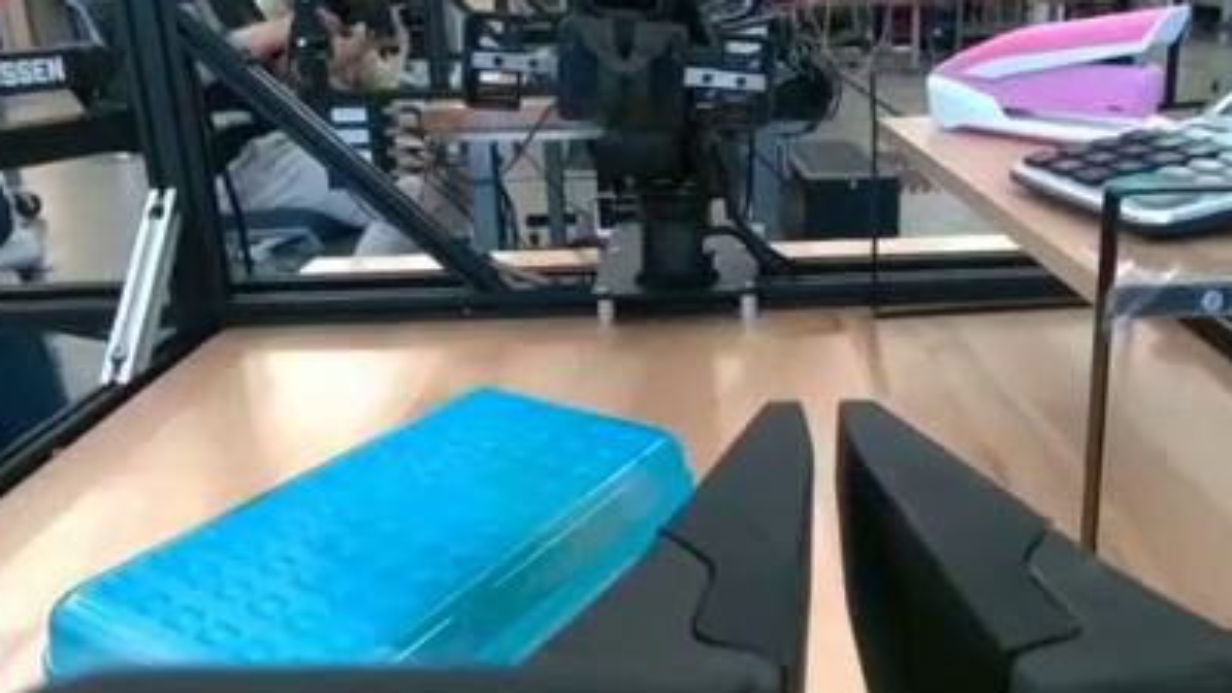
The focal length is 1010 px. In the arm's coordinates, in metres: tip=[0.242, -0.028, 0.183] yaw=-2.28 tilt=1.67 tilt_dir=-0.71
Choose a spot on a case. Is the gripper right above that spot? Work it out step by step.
Case: pixel (379, 546)
Spot straight below the gripper: below the picture
Gap right in the picture ≈ -0.140 m
Gap up in the picture ≈ 0.218 m
Picture right, in the arm's axes = (cos(yaw), sin(yaw)) = (cos(-2.28), sin(-2.28)) = (-0.651, -0.759)
Picture up, in the arm's axes = (-sin(yaw), cos(yaw)) = (0.759, -0.651)
Move = gap right * picture right + gap up * picture up = -0.140 * (-0.651, -0.759) + 0.218 * (0.759, -0.651) = (0.257, -0.036) m
Target = tip + move = (0.242, -0.028) + (0.257, -0.036) = (0.499, -0.064) m
Length of the move = sqrt(0.257^2 + (-0.036)^2) = 0.260 m
Lined up (within 0.02 m)? 0.260 >= 0.02, so no
